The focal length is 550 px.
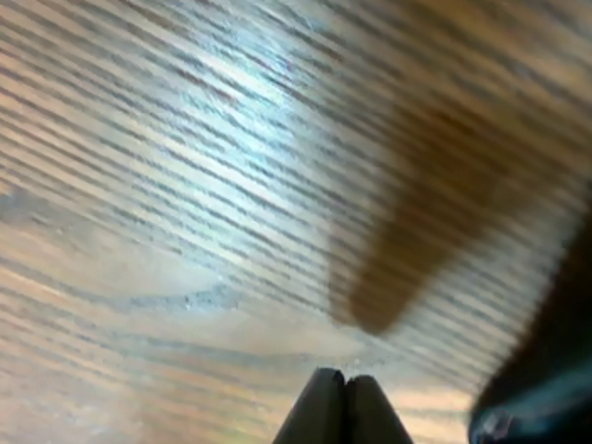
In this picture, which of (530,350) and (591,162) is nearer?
(591,162)

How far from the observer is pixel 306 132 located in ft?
0.25

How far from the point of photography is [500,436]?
109 millimetres

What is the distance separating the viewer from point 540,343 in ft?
0.30

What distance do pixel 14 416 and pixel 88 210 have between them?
0.10 meters

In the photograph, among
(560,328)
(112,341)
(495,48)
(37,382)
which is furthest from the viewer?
(37,382)

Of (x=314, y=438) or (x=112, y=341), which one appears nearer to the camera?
(x=314, y=438)

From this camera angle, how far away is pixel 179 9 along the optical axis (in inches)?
2.64

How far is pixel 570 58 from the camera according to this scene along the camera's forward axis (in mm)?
59

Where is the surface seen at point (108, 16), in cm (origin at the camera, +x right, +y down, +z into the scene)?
(-2.3, -2.6, 7.0)

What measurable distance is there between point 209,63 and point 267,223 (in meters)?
0.03

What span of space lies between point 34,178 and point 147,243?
2.1cm

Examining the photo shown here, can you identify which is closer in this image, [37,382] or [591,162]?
[591,162]

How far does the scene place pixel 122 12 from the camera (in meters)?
0.07

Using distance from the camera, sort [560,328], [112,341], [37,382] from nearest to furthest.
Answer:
[560,328], [112,341], [37,382]

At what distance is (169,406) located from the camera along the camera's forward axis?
0.453 ft

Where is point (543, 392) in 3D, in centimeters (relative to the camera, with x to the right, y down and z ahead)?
(4.5, 3.1, 9.7)

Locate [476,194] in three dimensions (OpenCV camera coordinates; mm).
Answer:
(25, -4, 75)

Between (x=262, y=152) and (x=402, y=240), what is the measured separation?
25mm

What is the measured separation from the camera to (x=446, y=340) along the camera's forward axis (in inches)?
3.85

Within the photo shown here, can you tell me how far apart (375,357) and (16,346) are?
0.09m

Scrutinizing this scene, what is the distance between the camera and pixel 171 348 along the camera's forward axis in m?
0.12
